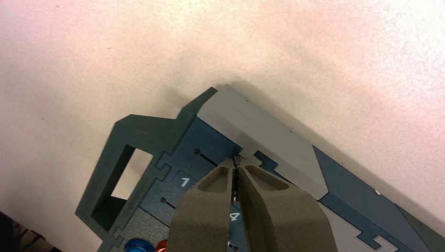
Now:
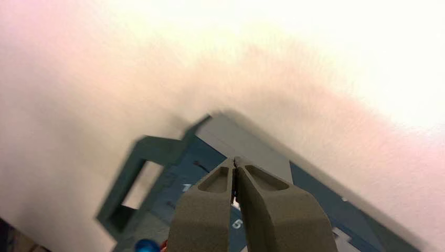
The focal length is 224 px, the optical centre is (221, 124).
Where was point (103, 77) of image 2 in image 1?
[80, 41]
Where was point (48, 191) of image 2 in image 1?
[30, 176]
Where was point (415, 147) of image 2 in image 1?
out of view
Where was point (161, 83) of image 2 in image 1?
[151, 48]
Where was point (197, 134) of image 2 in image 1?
[197, 114]
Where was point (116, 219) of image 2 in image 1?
[101, 217]
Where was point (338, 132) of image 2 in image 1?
[375, 110]
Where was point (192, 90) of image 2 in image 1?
[191, 56]
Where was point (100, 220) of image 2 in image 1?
[83, 216]
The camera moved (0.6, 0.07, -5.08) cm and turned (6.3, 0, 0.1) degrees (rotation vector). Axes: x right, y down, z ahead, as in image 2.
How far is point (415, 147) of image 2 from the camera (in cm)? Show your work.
In image 1: out of view, so can't triangulate
Estimated depth ≈ 23.6 cm
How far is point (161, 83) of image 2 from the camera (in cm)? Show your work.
In image 1: (151, 48)
Lens distortion: small
Without the rotation = (151, 48) rotated by (-6.3, 0, -0.1) degrees = (153, 75)
Parallax in x = 153 - 161 = -8 px, too small to triangulate
Estimated depth ≈ 28.0 cm
